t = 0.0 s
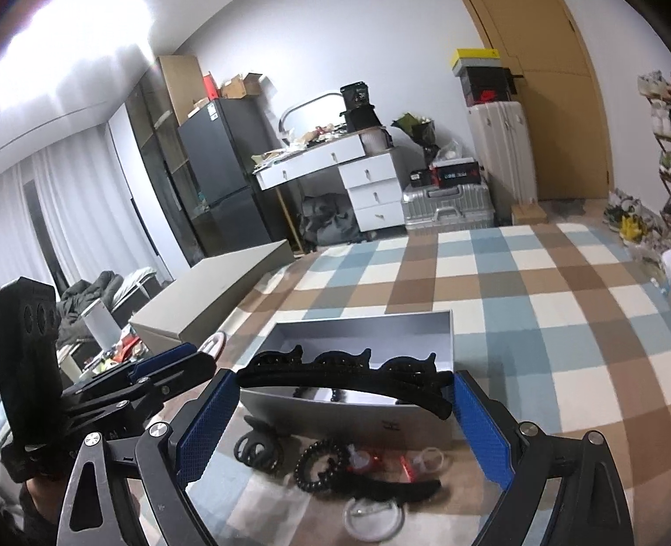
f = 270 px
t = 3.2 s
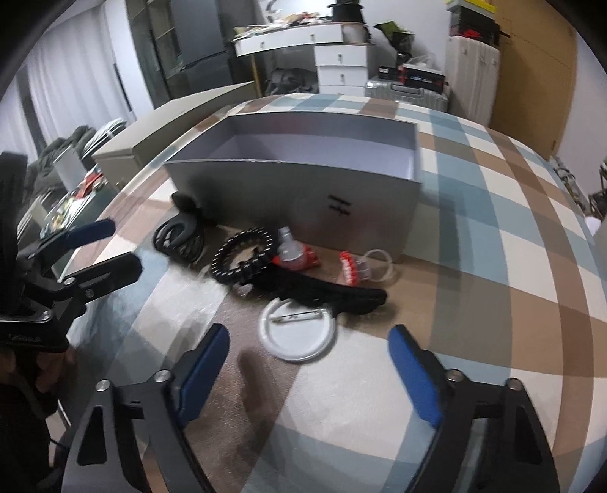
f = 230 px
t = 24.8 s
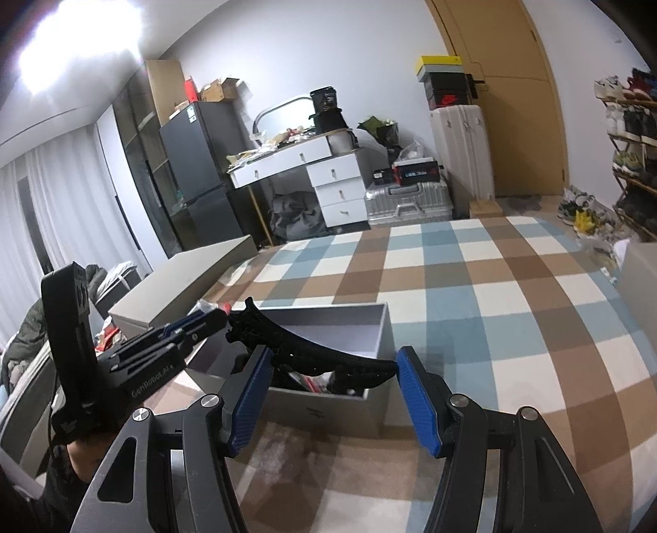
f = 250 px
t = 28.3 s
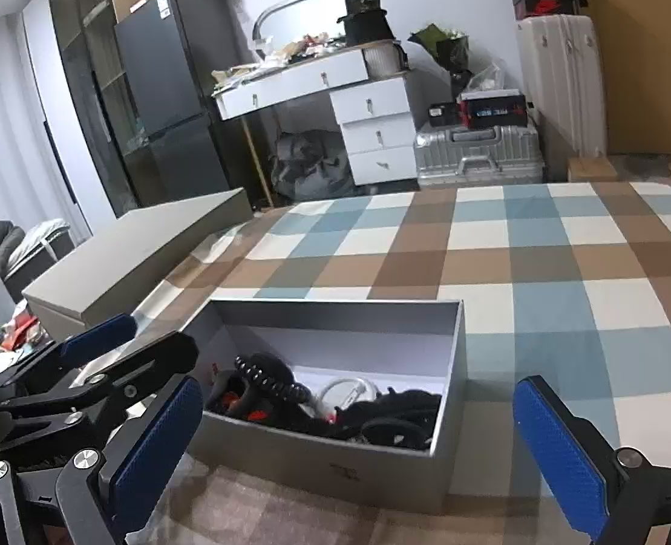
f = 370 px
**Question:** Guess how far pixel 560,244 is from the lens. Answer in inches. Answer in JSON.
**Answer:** {"result_in": 12.6}

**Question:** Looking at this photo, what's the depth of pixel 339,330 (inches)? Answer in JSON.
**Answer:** {"result_in": 9.3}

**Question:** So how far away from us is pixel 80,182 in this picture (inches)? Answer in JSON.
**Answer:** {"result_in": 96.0}

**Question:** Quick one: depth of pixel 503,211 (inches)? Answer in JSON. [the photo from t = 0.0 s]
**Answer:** {"result_in": 50.6}

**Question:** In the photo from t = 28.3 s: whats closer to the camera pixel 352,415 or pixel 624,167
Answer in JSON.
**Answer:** {"result": "pixel 352,415"}

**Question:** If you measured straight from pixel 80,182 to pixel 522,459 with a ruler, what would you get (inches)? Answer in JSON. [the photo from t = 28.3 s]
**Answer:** {"result_in": 127.8}

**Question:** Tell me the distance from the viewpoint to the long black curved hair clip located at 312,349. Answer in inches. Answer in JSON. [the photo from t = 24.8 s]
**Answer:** {"result_in": 4.8}

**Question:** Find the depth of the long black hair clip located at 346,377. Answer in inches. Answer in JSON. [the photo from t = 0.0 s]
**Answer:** {"result_in": 4.1}

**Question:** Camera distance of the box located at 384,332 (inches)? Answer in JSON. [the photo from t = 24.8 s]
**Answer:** {"result_in": 7.7}

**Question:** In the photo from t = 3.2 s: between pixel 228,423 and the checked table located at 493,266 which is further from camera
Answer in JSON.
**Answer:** {"result": "checked table located at 493,266"}

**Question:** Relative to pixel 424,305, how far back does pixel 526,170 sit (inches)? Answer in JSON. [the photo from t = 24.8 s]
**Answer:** {"result_in": 45.2}

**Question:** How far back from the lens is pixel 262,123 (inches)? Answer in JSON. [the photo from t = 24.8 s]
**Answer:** {"result_in": 69.0}

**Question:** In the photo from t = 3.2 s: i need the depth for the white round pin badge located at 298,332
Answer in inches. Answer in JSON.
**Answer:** {"result_in": 4.9}

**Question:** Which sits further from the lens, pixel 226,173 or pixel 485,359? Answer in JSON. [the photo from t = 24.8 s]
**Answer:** {"result": "pixel 226,173"}

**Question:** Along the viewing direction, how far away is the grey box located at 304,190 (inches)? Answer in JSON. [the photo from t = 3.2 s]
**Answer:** {"result_in": 5.0}

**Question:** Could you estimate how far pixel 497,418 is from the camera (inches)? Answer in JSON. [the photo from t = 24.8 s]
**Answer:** {"result_in": 2.5}

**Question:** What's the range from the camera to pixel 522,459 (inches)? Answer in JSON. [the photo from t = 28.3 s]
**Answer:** {"result_in": 6.4}

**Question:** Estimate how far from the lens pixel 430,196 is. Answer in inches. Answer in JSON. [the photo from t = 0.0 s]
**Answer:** {"result_in": 49.6}

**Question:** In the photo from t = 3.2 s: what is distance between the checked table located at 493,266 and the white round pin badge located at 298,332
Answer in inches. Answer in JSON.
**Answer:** {"result_in": 6.0}

